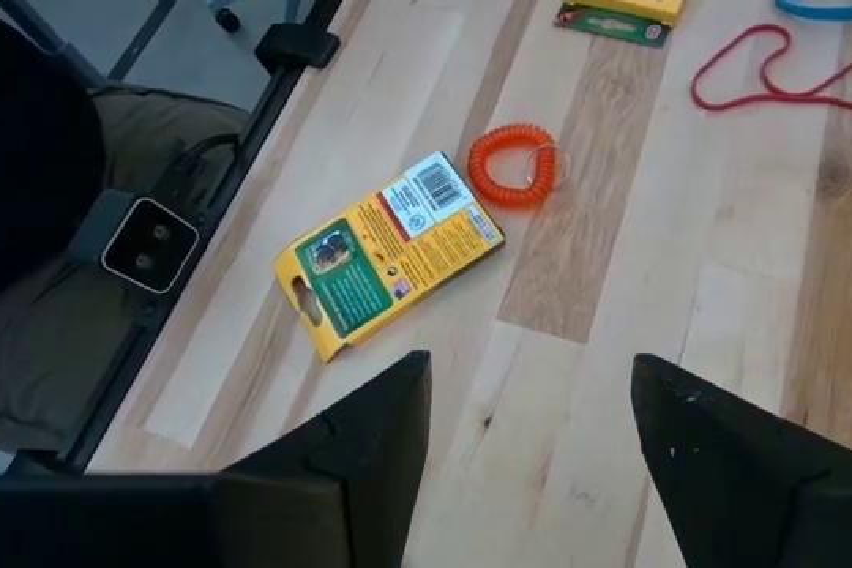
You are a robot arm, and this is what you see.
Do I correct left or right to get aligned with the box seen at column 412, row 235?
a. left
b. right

a.

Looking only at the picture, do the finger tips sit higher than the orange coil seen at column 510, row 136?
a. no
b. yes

a.

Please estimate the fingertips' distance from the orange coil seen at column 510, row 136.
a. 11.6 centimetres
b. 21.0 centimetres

b.

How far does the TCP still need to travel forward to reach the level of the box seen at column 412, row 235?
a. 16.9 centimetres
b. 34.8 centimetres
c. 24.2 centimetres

a.

